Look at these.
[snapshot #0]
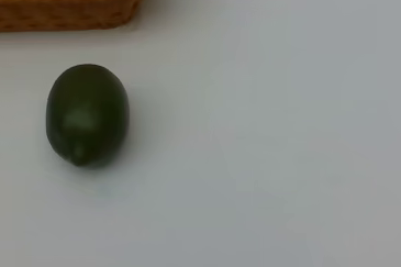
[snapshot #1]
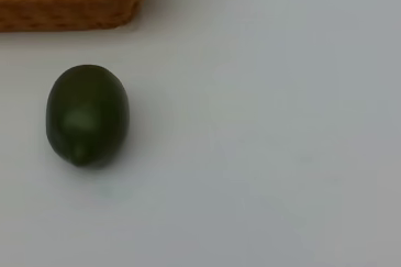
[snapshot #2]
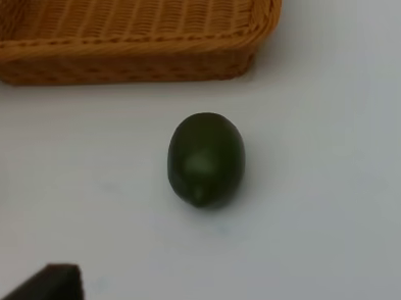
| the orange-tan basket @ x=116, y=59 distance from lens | 50 cm |
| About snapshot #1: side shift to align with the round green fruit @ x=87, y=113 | left by 5 cm |
